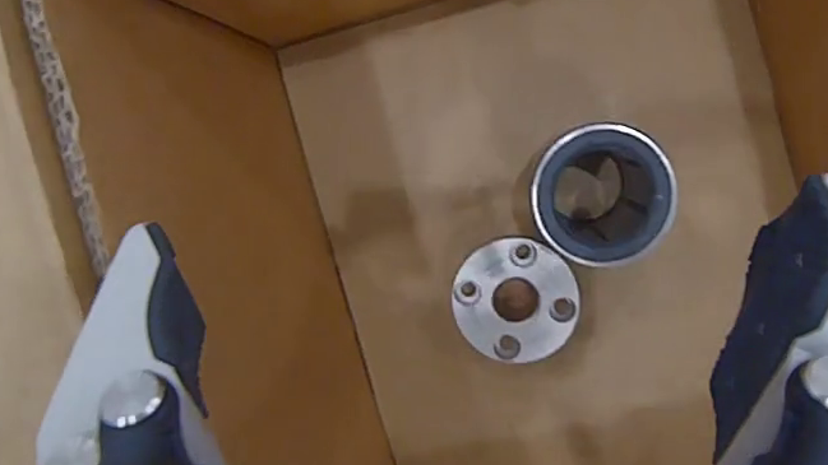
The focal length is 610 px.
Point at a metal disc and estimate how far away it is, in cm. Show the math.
Position in the image: (516, 297)
Edge pixels: (470, 255), (561, 346)
Apparent size = √((561 - 470)² + (346 - 255)²) = 129 px
Physical size ≈ 5.6 cm
Distance = focal length · physical size / apparent size = 610 · 5.6 / 129 = 26.5 cm
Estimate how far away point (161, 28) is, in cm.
19.2
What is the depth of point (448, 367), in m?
0.29
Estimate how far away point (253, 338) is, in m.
0.20
